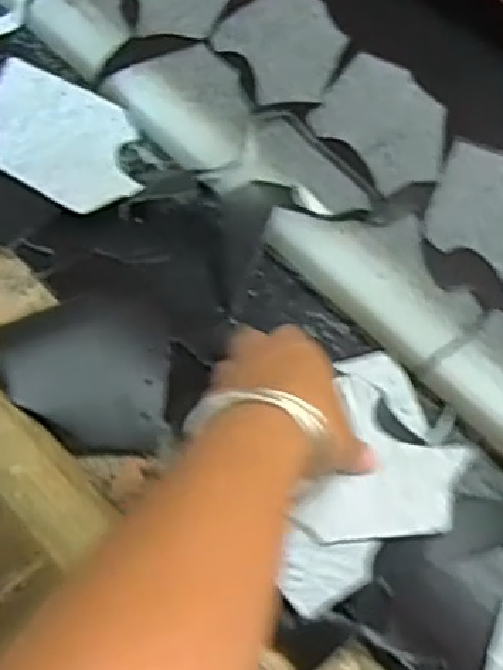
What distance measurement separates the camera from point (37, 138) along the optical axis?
0.59 meters

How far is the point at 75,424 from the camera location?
476 mm

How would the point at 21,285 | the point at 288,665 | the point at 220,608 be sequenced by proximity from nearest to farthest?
the point at 220,608, the point at 288,665, the point at 21,285

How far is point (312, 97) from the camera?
1.982 feet

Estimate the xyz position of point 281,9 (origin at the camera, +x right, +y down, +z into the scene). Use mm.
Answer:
(25, -267, 657)

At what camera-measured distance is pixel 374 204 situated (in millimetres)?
545

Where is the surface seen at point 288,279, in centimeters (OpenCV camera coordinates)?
(2.6, -3.9, 56.2)

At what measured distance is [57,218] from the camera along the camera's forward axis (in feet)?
1.86

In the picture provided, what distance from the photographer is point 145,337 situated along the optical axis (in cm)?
51.8

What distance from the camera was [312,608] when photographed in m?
0.42

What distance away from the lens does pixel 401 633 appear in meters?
0.43

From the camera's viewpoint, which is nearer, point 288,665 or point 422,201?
point 288,665

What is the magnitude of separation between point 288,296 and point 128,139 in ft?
0.59

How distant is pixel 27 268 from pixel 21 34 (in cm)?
26.2

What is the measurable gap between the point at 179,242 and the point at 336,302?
11.8 cm

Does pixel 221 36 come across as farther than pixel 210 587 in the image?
Yes

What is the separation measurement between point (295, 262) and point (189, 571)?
1.001ft

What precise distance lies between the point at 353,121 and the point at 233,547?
0.39m

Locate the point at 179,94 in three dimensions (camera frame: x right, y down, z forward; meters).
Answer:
(-0.052, -0.178, 0.602)

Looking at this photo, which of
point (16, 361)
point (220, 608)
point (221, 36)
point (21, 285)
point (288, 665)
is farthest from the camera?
point (221, 36)

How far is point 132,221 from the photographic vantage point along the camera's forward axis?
1.905 ft

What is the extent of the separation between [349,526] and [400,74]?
1.157ft

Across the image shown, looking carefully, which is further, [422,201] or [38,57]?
[38,57]
